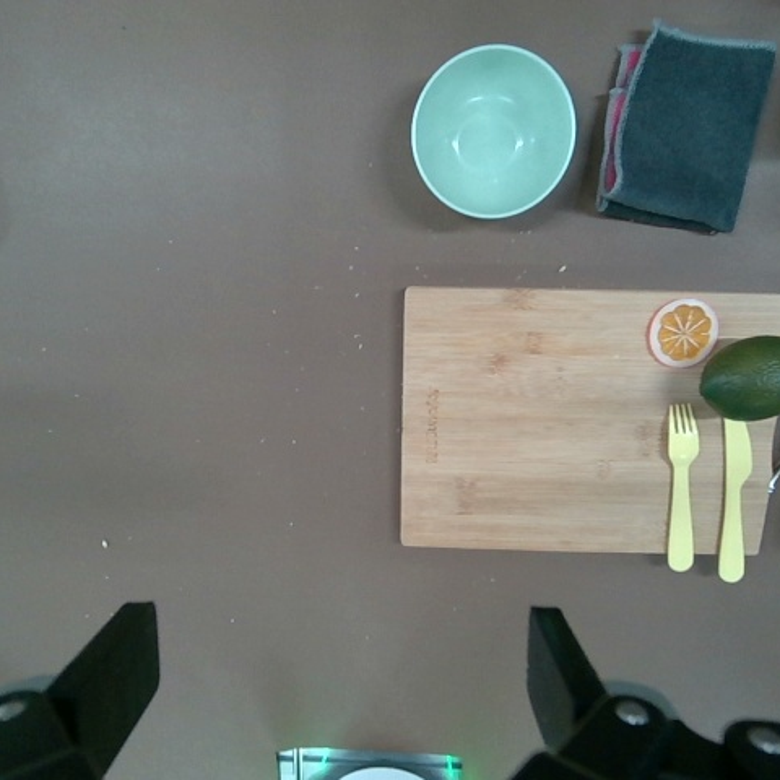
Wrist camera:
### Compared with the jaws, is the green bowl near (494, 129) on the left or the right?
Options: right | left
right

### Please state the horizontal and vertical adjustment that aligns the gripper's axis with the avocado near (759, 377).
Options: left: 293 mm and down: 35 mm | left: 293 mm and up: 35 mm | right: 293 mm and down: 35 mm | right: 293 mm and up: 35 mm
right: 293 mm and up: 35 mm

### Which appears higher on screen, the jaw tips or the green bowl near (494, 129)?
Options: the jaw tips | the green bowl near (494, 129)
the green bowl near (494, 129)

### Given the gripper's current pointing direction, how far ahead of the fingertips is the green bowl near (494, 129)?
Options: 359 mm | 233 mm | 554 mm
359 mm

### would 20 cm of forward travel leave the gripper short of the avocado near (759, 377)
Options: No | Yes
Yes

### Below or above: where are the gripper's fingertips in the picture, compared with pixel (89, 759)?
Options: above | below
above

